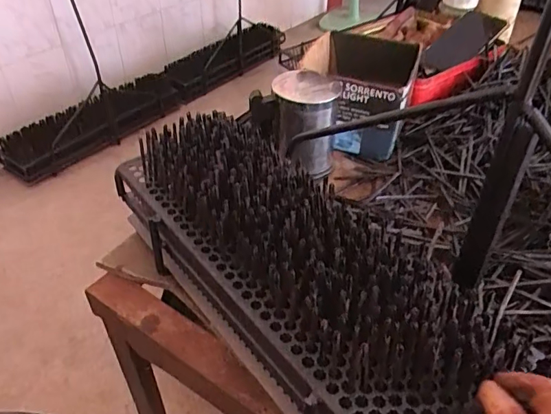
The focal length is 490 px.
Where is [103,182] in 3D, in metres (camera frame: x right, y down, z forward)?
(-0.517, -0.073, 1.466)

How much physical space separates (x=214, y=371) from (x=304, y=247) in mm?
152

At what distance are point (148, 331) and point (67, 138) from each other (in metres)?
1.295

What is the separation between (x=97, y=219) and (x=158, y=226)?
1.013m

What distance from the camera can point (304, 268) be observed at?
34.0cm

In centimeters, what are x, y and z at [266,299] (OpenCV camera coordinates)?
(-0.6, 6.9, 36.6)

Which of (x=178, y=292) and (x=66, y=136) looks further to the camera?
(x=66, y=136)

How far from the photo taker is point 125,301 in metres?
0.482

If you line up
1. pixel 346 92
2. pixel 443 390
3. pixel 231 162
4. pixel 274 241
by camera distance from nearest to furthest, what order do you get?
1. pixel 443 390
2. pixel 274 241
3. pixel 231 162
4. pixel 346 92

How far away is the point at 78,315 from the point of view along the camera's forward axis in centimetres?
116.9

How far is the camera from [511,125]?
0.289m

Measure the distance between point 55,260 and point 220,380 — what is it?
1.045 meters

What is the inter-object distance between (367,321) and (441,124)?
1.464ft

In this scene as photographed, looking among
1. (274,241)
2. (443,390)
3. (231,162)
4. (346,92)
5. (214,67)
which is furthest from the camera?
(214,67)

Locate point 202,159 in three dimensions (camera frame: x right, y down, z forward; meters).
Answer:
(-0.066, -0.042, 0.438)

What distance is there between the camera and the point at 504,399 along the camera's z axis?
229mm

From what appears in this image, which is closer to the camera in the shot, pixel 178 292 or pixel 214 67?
pixel 178 292

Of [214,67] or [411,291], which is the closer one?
[411,291]

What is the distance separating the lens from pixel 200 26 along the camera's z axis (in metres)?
1.916

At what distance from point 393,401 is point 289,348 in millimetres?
74

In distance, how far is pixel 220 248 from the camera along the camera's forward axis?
0.402 meters

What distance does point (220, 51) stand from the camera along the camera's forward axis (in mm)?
1939

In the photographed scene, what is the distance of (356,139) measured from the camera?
0.649 metres
